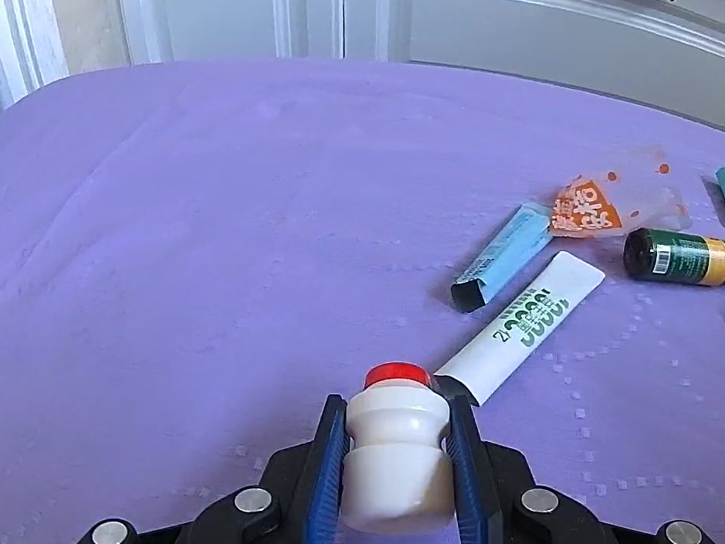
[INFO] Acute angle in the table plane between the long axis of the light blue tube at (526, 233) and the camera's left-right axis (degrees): 53
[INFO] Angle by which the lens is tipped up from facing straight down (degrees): 45
